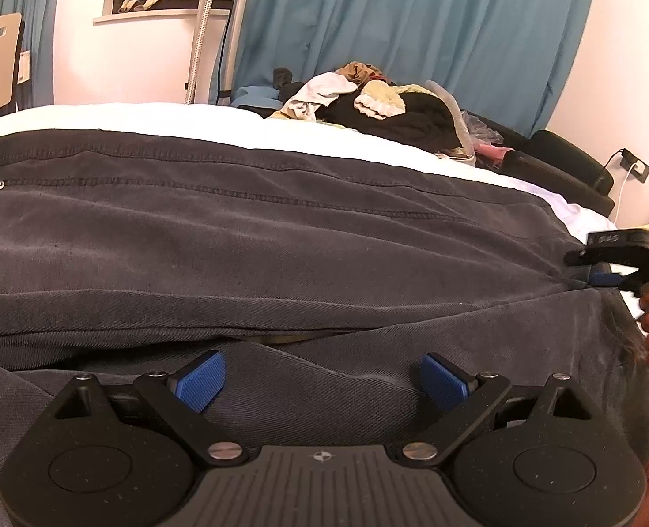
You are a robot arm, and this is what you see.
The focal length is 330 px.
[request] Give the 3D distance separating the point at (x=515, y=40) and the point at (x=392, y=82). (in inches) Reply in plain English.
[reply] As the crow flies, the point at (x=515, y=40) to the point at (x=392, y=82) is 29.3 inches.
[request] Give the pixel coordinates of a white bed.
[reply] (x=106, y=118)
